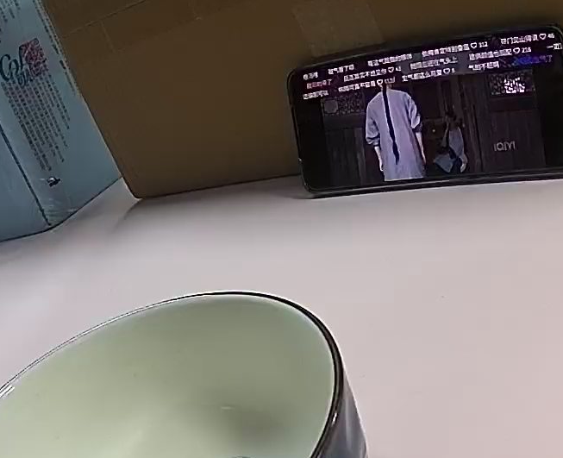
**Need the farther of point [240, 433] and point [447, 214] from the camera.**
point [447, 214]

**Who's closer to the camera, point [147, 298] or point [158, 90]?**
point [147, 298]

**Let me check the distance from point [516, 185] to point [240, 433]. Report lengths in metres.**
0.225

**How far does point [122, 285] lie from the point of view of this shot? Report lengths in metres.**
0.386

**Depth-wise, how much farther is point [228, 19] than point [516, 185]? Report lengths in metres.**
0.076

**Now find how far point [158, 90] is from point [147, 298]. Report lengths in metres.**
0.178

